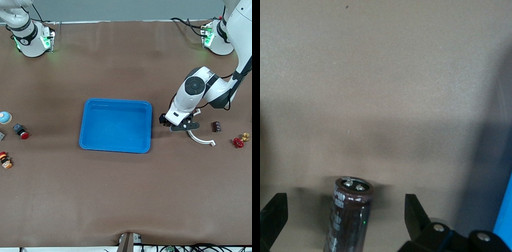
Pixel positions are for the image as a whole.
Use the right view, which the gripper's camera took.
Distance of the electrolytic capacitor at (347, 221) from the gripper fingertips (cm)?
3.2 centimetres
